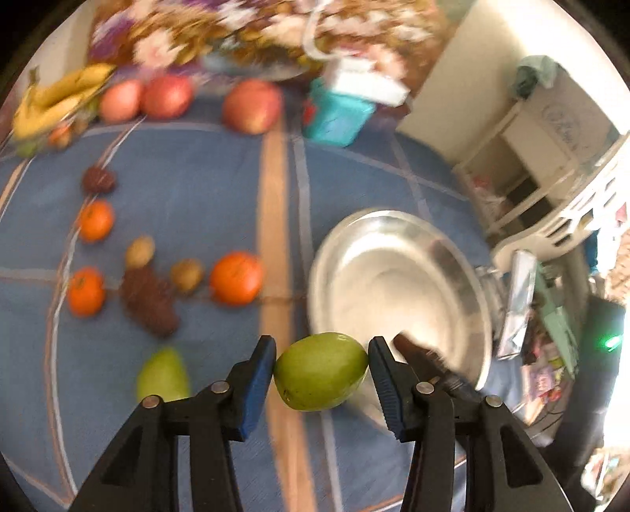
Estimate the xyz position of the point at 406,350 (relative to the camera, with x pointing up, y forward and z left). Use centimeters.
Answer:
(-5.6, 16.9, -6.7)

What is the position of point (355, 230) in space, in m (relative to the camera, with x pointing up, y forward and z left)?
(0.045, 0.229, -0.036)

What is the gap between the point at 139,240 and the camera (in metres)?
0.150

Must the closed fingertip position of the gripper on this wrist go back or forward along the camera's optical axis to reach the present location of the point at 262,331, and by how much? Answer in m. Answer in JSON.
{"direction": "forward", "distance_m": 0.049}

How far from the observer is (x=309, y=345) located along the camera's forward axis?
107mm

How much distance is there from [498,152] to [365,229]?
0.569 meters

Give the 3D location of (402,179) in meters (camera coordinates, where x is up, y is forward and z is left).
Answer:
(0.156, 0.349, -0.134)

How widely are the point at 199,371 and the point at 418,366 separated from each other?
0.508 ft

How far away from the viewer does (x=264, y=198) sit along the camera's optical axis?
22.5cm

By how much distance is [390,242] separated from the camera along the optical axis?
26.6cm

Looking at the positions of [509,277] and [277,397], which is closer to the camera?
[277,397]

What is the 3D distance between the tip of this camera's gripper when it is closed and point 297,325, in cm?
6.4

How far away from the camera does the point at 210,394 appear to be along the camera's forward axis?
0.233ft

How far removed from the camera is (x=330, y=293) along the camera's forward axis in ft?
0.698

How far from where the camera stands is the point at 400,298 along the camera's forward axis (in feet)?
0.809

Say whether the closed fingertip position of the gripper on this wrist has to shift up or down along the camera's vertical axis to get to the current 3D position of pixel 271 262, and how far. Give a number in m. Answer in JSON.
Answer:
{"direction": "up", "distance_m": 0.047}

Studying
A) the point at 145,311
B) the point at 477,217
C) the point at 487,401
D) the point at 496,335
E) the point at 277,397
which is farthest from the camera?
the point at 477,217

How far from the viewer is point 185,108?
0.762 ft

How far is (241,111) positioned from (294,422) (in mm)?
323

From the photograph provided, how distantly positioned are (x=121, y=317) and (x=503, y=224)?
642mm

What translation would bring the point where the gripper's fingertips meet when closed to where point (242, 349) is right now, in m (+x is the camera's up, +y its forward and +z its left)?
(-0.020, 0.038, 0.056)

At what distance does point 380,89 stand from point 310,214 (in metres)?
0.206

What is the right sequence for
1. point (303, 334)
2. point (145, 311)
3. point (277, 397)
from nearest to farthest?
point (145, 311) < point (277, 397) < point (303, 334)

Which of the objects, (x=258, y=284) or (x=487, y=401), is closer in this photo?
(x=487, y=401)

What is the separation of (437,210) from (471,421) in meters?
0.364

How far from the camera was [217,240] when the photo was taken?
193 mm

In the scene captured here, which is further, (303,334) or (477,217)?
(477,217)
